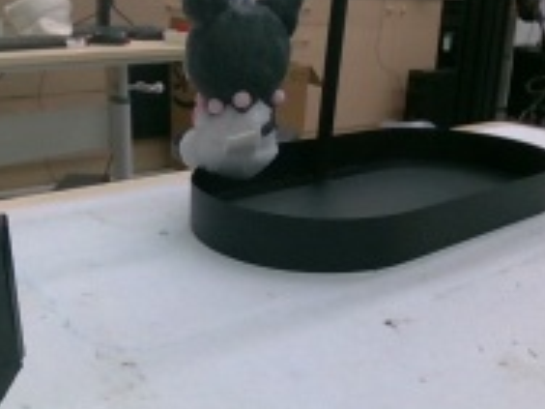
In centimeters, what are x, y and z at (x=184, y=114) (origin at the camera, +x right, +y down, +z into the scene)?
(-37.4, -37.8, 264.7)

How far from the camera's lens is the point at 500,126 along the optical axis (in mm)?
768

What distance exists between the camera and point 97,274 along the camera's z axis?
1.048 feet

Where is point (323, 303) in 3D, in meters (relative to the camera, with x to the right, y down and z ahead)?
(0.024, 0.047, 0.299)

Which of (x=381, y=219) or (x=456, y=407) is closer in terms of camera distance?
(x=456, y=407)

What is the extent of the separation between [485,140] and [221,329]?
351 millimetres

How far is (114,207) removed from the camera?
0.418m

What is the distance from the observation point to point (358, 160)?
528mm

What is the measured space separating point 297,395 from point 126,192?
26.3 cm

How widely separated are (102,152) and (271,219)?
189.1 centimetres

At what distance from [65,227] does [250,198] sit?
0.128 meters

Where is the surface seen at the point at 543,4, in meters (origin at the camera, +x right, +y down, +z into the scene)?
(1.508, -1.115, 3.541)

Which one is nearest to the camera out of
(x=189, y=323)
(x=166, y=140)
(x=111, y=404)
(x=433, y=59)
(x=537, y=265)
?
(x=111, y=404)

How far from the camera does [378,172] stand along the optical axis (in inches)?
20.54

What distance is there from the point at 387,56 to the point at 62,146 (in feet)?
6.694

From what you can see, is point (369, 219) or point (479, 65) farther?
point (479, 65)

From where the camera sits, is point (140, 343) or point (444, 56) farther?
point (444, 56)

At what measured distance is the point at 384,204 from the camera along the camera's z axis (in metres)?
0.441

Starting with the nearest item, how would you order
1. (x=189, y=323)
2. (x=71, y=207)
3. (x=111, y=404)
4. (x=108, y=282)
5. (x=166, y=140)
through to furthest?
(x=111, y=404) < (x=189, y=323) < (x=108, y=282) < (x=71, y=207) < (x=166, y=140)

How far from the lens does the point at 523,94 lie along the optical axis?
3.699 meters

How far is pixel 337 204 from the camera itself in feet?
1.432

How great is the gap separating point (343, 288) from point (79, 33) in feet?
5.472

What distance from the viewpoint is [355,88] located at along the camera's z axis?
3354mm
